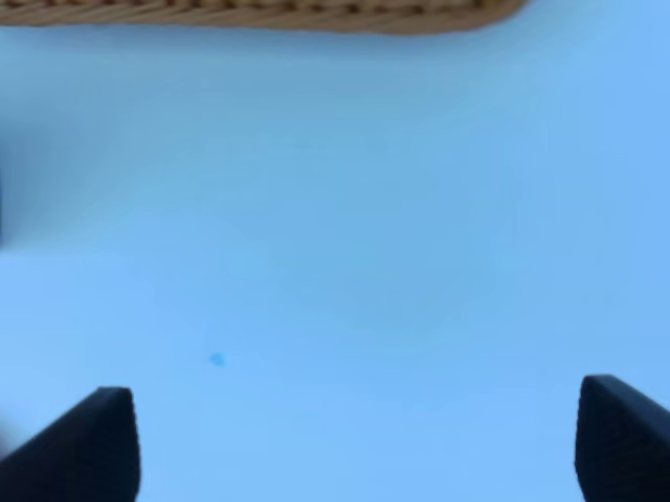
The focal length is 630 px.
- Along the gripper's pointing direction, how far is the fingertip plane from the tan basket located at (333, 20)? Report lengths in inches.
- 9.1 inches
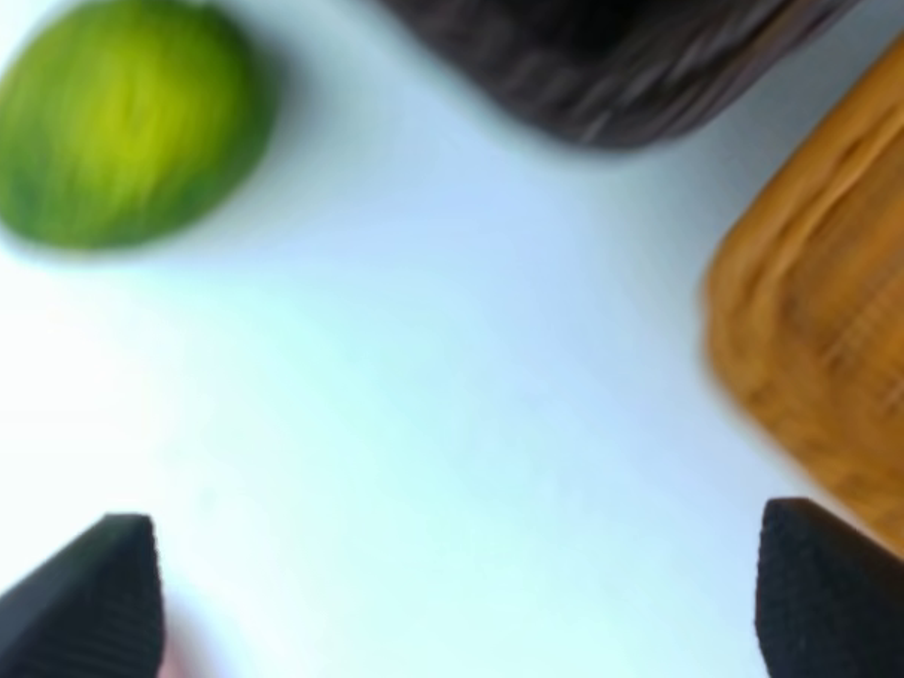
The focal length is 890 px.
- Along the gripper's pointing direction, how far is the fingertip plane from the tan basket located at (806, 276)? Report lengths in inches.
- 6.5 inches
